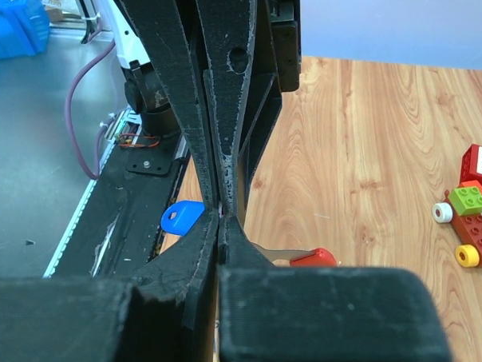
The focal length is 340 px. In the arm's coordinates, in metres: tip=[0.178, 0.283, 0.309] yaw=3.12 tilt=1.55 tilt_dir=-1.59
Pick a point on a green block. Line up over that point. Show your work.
Green block: at (467, 198)
Spot straight below the gripper: (225, 357)
Offset right in the image: about 0.312 m
Offset up in the image: about 0.175 m
Image right, in the arm's axes = (cos(yaw), sin(yaw)) = (cos(3.12), sin(3.12)) = (-1.000, 0.022)
Image up, in the arm's axes = (-sin(yaw), cos(yaw)) = (-0.022, -1.000)
Move = offset right * image right + offset up * image up = 0.312 * (-1.000, 0.022) + 0.175 * (-0.022, -1.000) = (-0.316, -0.168) m
Goal = tip + move = (0.178, 0.283) + (-0.316, -0.168) = (-0.138, 0.115) m
Distance to move = sqrt((-0.316)^2 + (-0.168)^2) = 0.358 m
Already lined up (within 0.02 m)? 0.358 >= 0.02, so no
